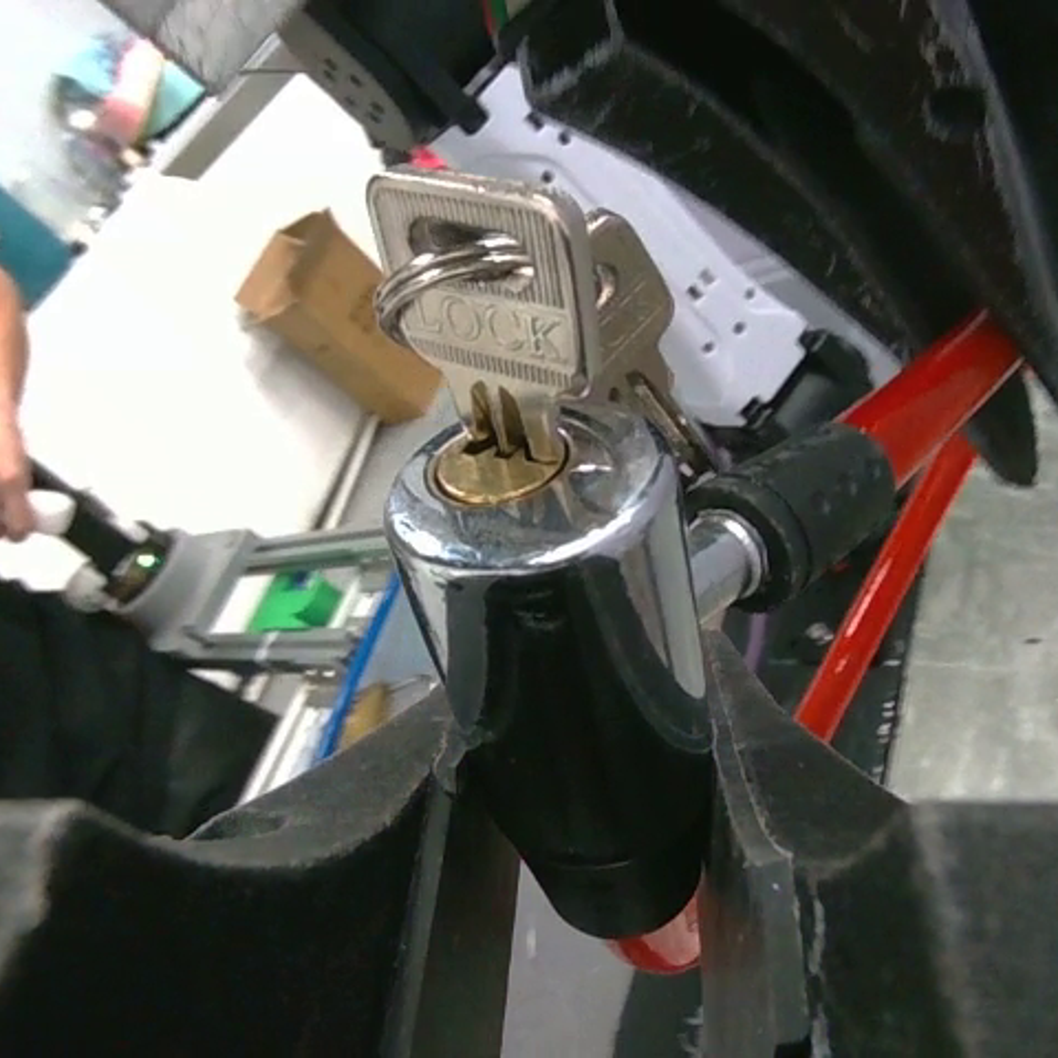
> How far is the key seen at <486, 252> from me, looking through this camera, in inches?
roughly 3.1 in
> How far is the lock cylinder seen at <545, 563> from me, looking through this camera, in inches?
roughly 3.1 in
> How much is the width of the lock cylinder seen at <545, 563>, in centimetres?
roughly 2.5 cm
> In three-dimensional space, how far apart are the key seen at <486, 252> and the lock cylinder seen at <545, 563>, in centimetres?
roughly 2.6 cm
